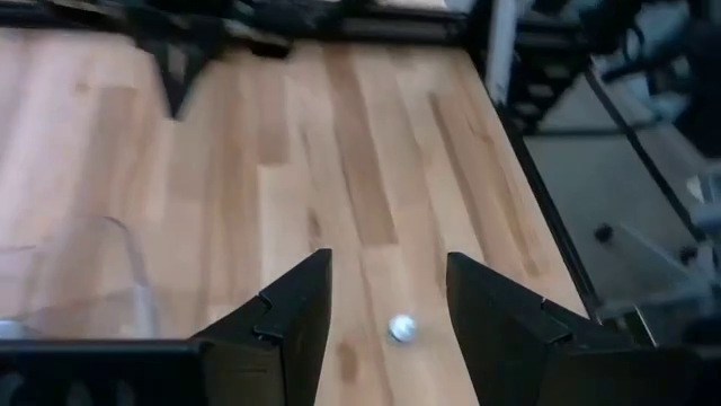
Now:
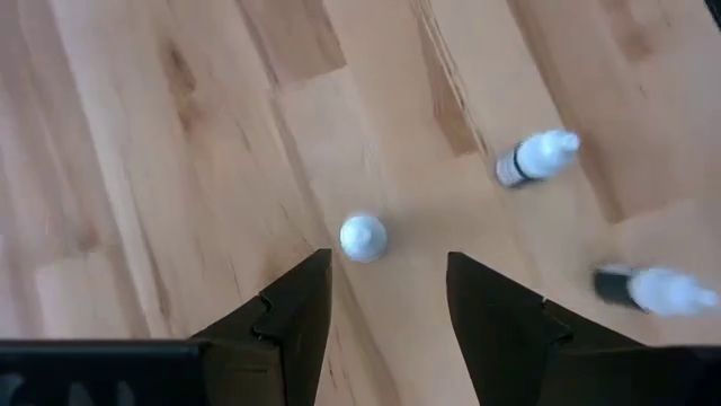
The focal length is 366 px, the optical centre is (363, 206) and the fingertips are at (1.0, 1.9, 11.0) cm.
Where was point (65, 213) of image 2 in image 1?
[236, 282]
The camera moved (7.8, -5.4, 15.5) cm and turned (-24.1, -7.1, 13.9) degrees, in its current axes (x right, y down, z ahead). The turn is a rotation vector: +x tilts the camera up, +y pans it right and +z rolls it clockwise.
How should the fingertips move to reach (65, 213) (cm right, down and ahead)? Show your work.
Same point in image 1: (236, 282)
Lens distortion: small
With the camera's turn undone = (236, 282) rotated by (24.1, 7.1, -13.9) degrees = (289, 149)
Shift in x = 289 - 65 = 224 px
Pixels from centre = 289 - 363 = -74 px
Depth = (focal length * move right - pixels from centre * move ahead) / shift = (366 * 7.8 - (-74) * 15.5) / 224 = (2854.8 - (-1147)) / 224 = 4001.8 / 224 = 17.9 cm
Right of the camera: about -14.8 cm
Down from the camera: about 0.4 cm
Offset = (right, down, depth) - fingertips = (-14.8, 0.4, 17.9) - (1.0, 1.9, 11.0) = (-15.8, -1.5, 6.9) cm
Would closing now pinch that exact spot? no
